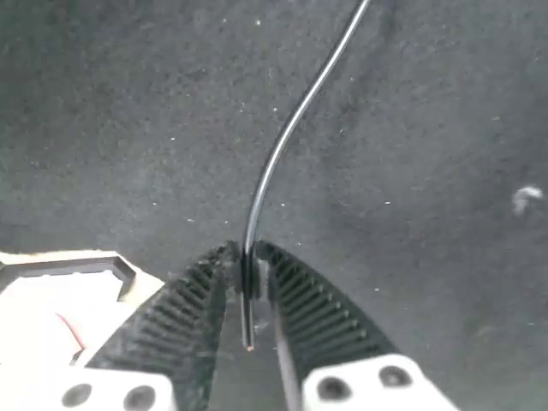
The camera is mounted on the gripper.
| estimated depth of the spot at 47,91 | 15 cm |
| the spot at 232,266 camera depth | 12 cm |
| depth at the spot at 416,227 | 17 cm |
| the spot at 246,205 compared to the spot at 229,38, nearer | the spot at 229,38 |
